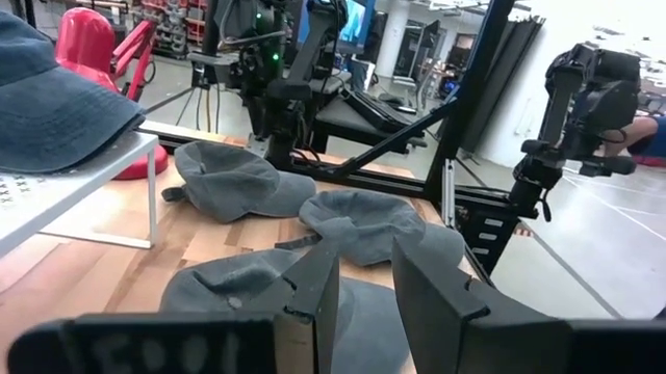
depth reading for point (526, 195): 32.2 inches
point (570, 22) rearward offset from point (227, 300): 140.8 inches
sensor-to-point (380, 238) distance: 20.1 inches
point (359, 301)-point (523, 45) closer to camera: point (359, 301)
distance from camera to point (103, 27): 16.7 inches
